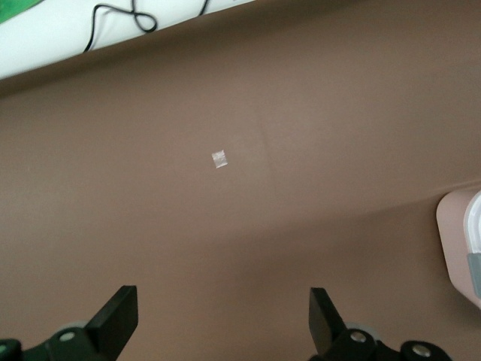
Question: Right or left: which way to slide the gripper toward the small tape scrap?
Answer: Left.

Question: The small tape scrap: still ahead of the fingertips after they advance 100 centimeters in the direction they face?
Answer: No.

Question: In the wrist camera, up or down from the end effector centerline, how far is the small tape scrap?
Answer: Up by 7.3 centimeters.

